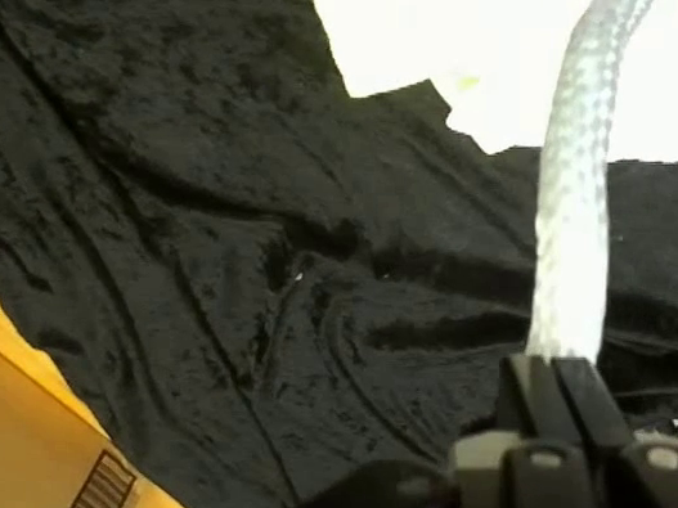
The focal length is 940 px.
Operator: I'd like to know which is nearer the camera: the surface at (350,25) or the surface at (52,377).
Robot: The surface at (350,25).
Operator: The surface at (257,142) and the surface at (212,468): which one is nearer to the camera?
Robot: The surface at (257,142).
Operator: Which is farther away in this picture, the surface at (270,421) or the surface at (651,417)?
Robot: The surface at (270,421).
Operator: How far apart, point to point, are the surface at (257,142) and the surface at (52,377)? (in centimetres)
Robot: 29.4cm.
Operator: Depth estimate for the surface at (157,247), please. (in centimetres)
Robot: 63.8cm.
